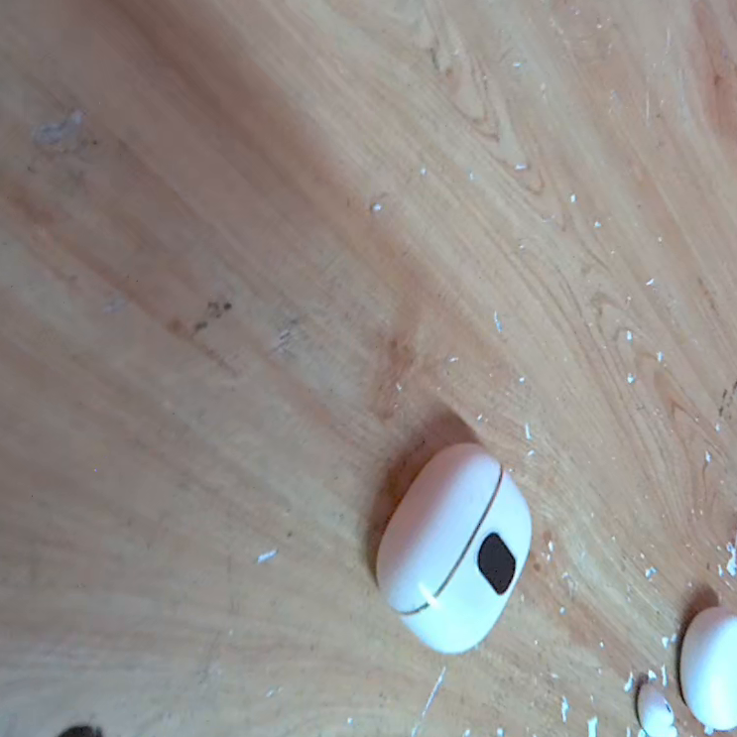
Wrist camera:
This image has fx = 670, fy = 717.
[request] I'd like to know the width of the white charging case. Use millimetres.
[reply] 43 mm
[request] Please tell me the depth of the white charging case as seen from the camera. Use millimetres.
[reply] 188 mm
